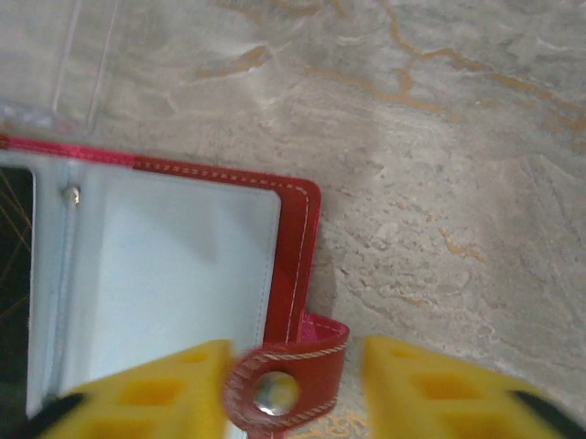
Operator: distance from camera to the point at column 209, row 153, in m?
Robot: Approximately 0.114 m.
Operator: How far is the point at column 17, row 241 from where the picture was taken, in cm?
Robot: Estimated at 10.6 cm.
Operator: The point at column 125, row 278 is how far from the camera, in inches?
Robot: About 4.6 in.
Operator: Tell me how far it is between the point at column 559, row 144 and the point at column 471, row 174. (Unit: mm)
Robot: It comes to 27 mm.
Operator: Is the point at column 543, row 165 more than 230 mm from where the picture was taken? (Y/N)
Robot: N
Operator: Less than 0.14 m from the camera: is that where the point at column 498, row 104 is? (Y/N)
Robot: Y
